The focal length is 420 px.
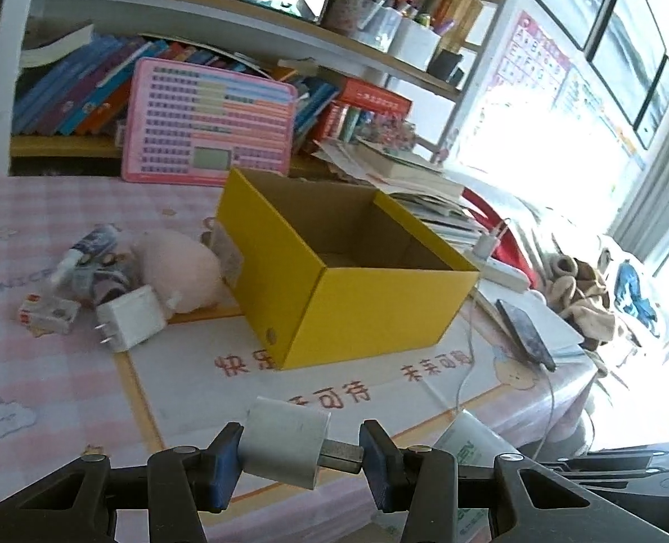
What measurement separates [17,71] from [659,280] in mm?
4268

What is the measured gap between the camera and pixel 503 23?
0.836 metres

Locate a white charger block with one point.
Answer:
(287,441)

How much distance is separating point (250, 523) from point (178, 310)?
0.204m

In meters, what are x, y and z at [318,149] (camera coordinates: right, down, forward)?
(-0.032, -0.270, 0.898)

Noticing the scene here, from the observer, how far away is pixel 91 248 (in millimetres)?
384

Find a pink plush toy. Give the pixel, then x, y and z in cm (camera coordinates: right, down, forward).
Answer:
(181, 270), at (-13.5, -0.3, 35.7)

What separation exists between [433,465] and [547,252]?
1897 millimetres

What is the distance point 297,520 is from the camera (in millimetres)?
265

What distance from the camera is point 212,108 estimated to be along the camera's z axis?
0.677 meters

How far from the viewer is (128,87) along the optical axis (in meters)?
0.621

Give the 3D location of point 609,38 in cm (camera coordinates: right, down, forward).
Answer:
(136.6, -121.1, 151.6)

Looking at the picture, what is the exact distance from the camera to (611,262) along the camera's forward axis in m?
2.257

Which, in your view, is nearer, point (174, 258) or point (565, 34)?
point (174, 258)

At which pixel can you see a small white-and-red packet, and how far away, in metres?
[49, 315], 0.305 metres

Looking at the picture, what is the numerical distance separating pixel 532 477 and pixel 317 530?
0.266 metres

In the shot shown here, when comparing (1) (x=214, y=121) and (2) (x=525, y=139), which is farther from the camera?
(2) (x=525, y=139)

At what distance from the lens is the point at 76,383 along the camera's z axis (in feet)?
0.913

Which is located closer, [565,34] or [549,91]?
[565,34]

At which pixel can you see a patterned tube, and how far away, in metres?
(91, 247), 0.385 metres

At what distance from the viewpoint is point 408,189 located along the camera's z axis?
0.784 meters
